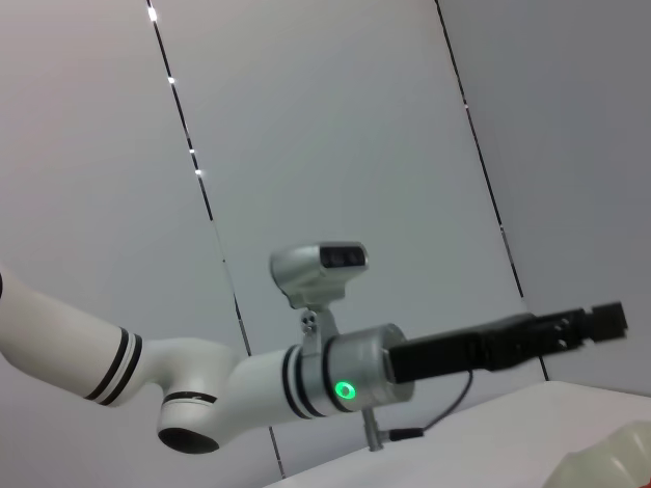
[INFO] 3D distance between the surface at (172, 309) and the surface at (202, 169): 19.1 centimetres
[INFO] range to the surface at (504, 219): 92.9 centimetres
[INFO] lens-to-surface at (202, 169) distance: 85.2 centimetres
